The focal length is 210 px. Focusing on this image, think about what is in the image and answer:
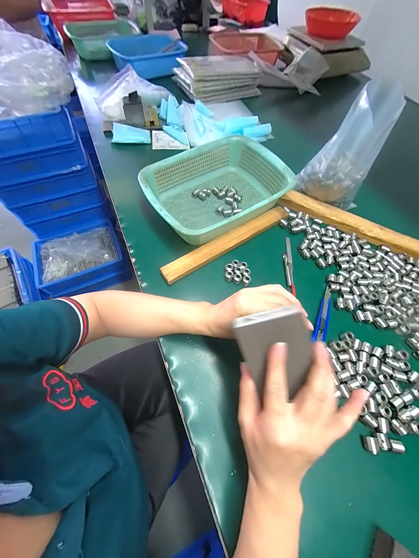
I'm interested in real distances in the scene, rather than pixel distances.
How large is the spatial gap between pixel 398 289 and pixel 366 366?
0.180m

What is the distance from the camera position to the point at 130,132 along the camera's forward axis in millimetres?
590

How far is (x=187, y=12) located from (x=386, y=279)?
162.0 cm

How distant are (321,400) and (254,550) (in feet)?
0.529

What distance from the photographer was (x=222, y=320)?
26.4 cm

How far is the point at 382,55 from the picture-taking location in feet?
4.472

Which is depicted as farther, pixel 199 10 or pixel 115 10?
pixel 199 10

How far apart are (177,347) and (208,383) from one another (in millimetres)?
72

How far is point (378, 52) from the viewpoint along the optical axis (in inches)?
53.34

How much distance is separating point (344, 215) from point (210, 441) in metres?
0.518

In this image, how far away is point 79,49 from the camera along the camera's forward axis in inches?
31.88

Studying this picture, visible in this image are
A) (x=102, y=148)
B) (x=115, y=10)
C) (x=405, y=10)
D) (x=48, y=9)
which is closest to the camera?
(x=102, y=148)

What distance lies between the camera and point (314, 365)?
0.668 ft

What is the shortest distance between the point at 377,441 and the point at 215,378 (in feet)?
0.761

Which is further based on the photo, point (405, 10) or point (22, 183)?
point (405, 10)

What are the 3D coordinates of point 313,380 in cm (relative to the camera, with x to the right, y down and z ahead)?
(9.9, 9.7, 19.9)

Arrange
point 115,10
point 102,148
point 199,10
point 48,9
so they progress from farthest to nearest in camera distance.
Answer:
point 199,10, point 115,10, point 48,9, point 102,148

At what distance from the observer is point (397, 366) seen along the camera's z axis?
33.5 centimetres

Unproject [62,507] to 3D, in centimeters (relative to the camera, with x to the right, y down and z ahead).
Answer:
(-11.7, 18.3, 16.5)

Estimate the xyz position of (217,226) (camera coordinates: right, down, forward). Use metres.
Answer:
(0.014, -0.096, 0.373)

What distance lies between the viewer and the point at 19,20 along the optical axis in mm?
1155

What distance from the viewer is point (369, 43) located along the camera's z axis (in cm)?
132.6

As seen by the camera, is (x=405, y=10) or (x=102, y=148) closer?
(x=102, y=148)
